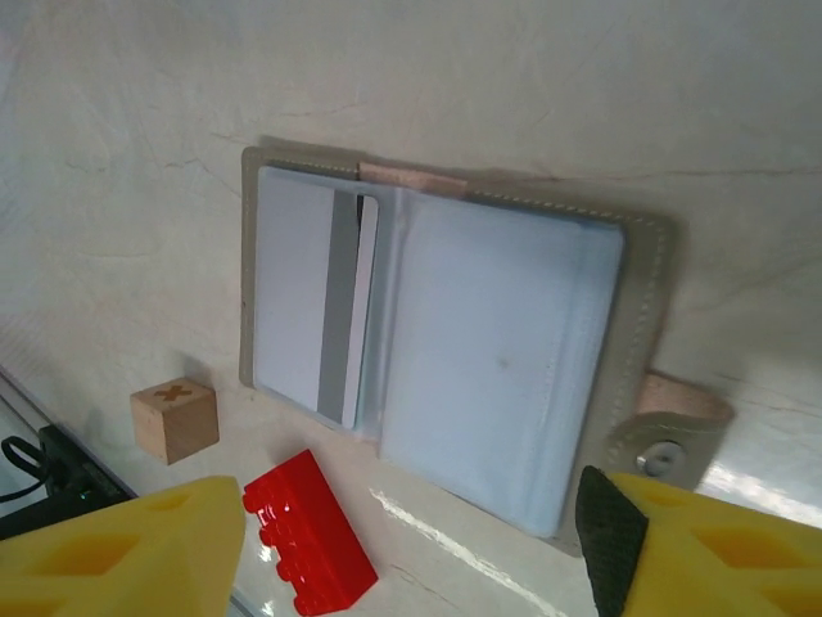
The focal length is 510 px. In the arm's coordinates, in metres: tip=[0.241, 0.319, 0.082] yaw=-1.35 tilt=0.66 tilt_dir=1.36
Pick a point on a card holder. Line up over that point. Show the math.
Card holder: at (514, 360)
Spot straight below the gripper: (537, 397)
Offset right in the image ≈ -0.007 m
Offset up in the image ≈ 0.010 m
Image right, in the arm's axes = (cos(yaw), sin(yaw)) = (cos(-1.35), sin(-1.35)) = (0.219, -0.976)
Image up, in the arm's axes = (-sin(yaw), cos(yaw)) = (0.976, 0.219)
Move = offset right * image right + offset up * image up = -0.007 * (0.219, -0.976) + 0.010 * (0.976, 0.219) = (0.008, 0.009) m
Target = tip + move = (0.241, 0.319) + (0.008, 0.009) = (0.249, 0.328) m
Distance to move = sqrt(0.008^2 + 0.009^2) = 0.012 m
Lined up already (within 0.02 m)? 0.012 < 0.02, so yes
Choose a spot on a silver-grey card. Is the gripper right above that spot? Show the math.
Silver-grey card: at (308, 309)
Spot straight below the gripper: (537, 397)
Offset right in the image ≈ -0.090 m
Offset up in the image ≈ 0.016 m
Image right, in the arm's axes = (cos(yaw), sin(yaw)) = (cos(-1.35), sin(-1.35)) = (0.219, -0.976)
Image up, in the arm's axes = (-sin(yaw), cos(yaw)) = (0.976, 0.219)
Move = offset right * image right + offset up * image up = -0.090 * (0.219, -0.976) + 0.016 * (0.976, 0.219) = (-0.004, 0.091) m
Target = tip + move = (0.241, 0.319) + (-0.004, 0.091) = (0.237, 0.410) m
Distance to move = sqrt((-0.004)^2 + 0.091^2) = 0.091 m
Lined up (within 0.02 m)? 0.091 >= 0.02, so no
